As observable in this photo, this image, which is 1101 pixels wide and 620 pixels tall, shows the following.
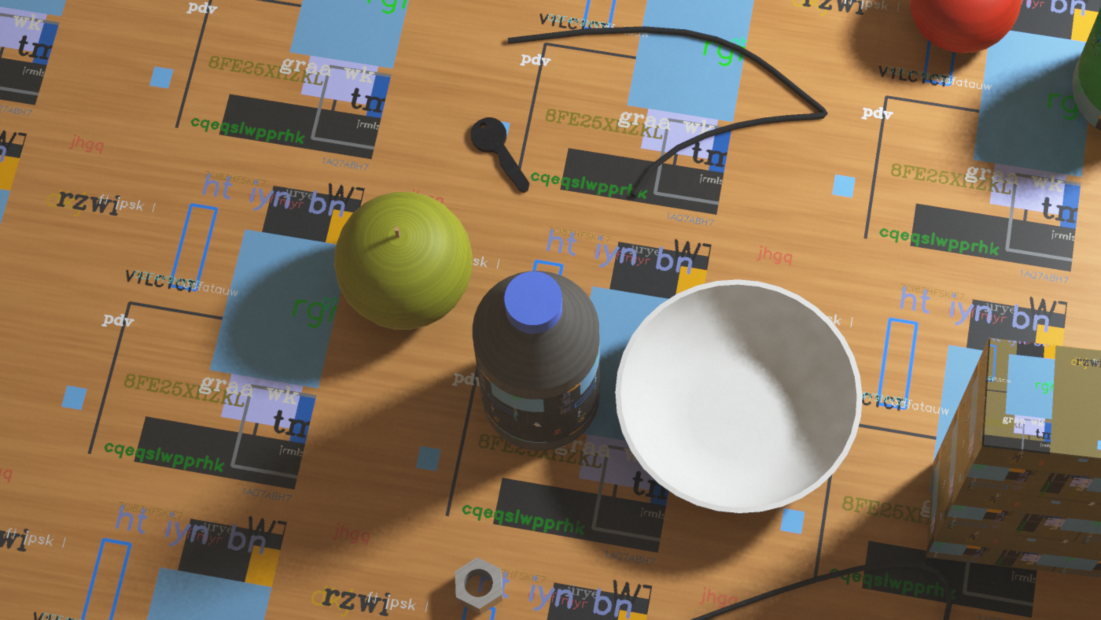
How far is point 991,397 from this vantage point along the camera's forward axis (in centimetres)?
112.0

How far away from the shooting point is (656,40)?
1426 millimetres

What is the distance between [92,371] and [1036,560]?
1.816 feet

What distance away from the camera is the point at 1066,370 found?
112.5 centimetres

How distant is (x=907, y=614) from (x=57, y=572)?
0.481 metres

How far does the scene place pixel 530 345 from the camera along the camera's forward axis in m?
1.216

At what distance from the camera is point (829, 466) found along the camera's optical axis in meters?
1.292

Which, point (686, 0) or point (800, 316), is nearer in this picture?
point (800, 316)

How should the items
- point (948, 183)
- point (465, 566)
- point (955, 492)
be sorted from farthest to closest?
point (948, 183), point (465, 566), point (955, 492)

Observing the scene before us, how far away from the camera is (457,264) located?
51.75 inches

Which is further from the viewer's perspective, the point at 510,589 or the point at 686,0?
the point at 686,0

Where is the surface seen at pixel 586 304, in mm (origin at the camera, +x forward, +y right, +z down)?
(1243, 19, -3)

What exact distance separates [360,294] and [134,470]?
0.168 m

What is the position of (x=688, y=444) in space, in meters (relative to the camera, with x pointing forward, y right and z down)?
(1.328, 0.079, 0.077)

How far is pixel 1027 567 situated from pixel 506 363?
32.1 centimetres

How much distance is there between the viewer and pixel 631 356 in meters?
1.315

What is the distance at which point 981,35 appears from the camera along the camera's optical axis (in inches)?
54.21
